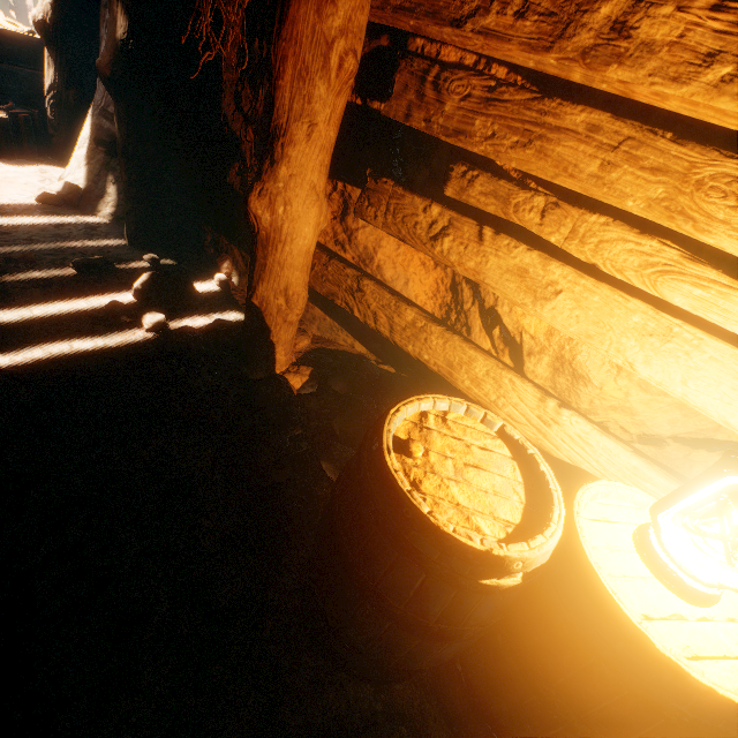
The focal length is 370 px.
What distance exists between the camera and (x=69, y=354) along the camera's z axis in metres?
2.23

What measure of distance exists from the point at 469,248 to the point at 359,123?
1286 mm

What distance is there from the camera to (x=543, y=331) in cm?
204

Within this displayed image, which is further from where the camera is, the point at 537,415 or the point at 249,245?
the point at 249,245

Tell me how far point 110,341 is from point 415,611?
8.08ft

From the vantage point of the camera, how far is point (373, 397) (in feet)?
8.60

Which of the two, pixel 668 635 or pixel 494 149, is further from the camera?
pixel 494 149

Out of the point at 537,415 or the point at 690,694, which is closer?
the point at 690,694

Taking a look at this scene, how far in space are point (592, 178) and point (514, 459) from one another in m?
1.07

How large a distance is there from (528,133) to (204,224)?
10.4 ft

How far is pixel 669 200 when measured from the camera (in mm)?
1254

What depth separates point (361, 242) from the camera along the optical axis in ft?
8.82

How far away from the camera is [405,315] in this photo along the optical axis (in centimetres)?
202

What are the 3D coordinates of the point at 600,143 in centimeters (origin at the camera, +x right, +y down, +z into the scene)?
(83, -81, 132)

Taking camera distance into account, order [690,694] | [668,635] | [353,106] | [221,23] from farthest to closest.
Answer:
[221,23]
[353,106]
[668,635]
[690,694]

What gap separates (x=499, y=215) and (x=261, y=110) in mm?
2172

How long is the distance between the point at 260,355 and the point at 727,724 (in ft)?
8.01

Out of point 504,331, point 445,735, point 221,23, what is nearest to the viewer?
point 445,735

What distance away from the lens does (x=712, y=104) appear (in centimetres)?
112

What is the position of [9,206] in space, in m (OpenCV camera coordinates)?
(-3.12, -1.41, 3.20)

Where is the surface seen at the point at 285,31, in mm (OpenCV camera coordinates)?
(-351, -1418, 1551)

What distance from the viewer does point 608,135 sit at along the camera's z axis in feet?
4.27

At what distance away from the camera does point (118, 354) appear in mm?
2355
